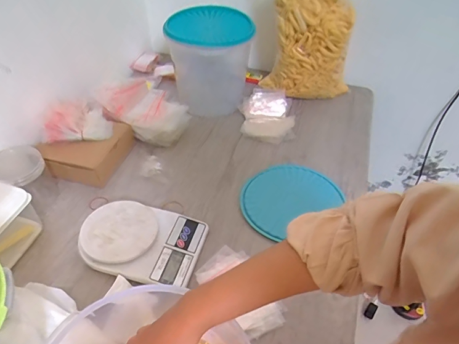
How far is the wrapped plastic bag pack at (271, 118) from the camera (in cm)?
85.5
